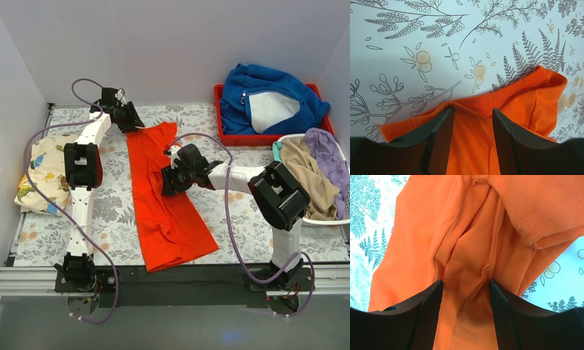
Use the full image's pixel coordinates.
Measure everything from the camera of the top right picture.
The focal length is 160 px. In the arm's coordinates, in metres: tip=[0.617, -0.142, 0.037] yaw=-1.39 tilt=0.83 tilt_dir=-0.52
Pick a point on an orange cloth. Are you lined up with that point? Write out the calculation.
Orange cloth: at (533, 101)
Spot straight below the gripper: (467, 107)
Offset right in the picture ≈ 0.088 m
Offset up in the picture ≈ -0.008 m (measured in the arm's xy plane; from this camera angle, the point appears above the landing spot)
Picture right, in the arm's axes = (cos(yaw), sin(yaw)) = (cos(-1.39), sin(-1.39)) = (0.180, -0.984)
Picture up, in the arm's axes = (-sin(yaw), cos(yaw)) = (0.984, 0.180)
Move = offset right × picture right + offset up × picture up = 0.088 × (0.180, -0.984) + (-0.008) × (0.984, 0.180) = (0.008, -0.088) m
Goal = tip + move = (0.617, -0.142) + (0.008, -0.088) = (0.625, -0.230) m
Length of the move = √(0.008² + (-0.088)²) = 0.088 m
Lined up (within 0.02 m)? 0.088 ≥ 0.02, so no
